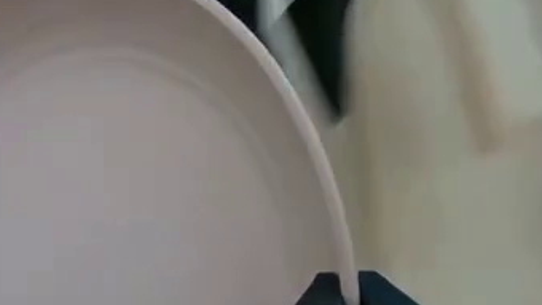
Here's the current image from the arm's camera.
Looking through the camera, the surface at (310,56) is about 26.3 centimeters away.
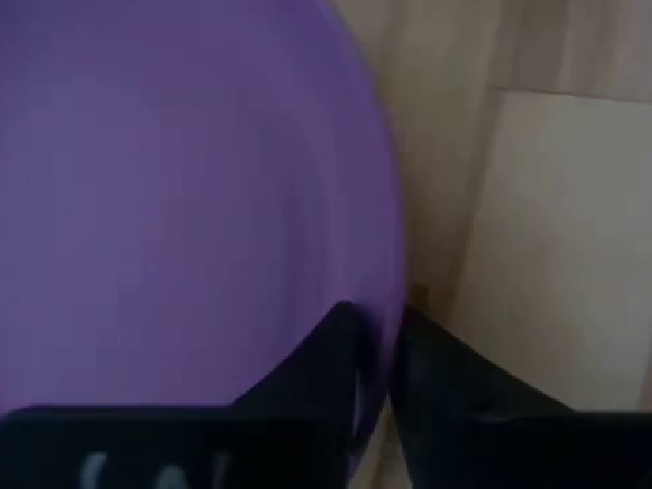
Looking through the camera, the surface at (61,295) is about 13.0 centimeters away.
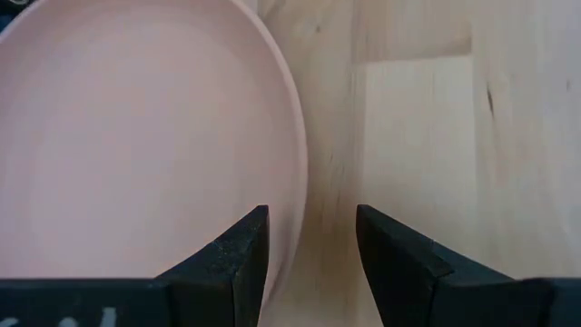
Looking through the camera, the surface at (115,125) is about 14.8 centimeters away.
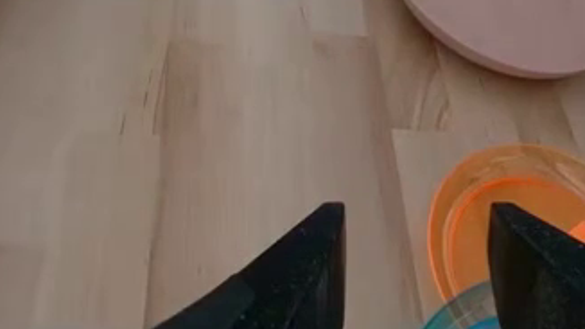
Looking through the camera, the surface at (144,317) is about 29.1 centimeters away.
